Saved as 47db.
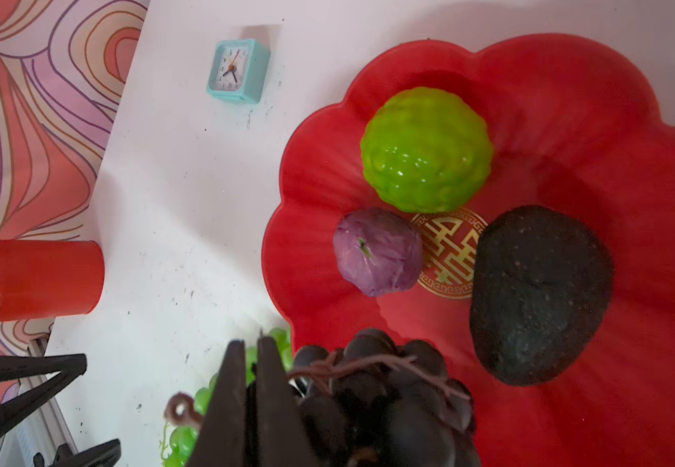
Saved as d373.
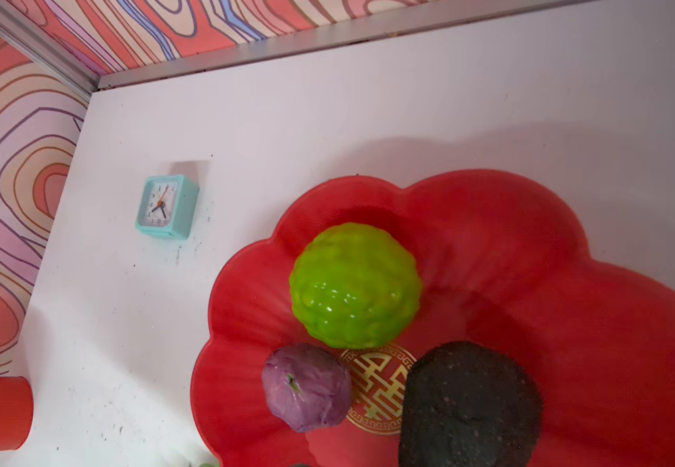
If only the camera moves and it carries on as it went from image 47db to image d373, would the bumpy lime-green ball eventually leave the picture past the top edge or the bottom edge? the bottom edge
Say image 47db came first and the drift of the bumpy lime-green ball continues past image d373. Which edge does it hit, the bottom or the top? the bottom
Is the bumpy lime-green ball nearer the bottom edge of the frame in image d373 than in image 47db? yes
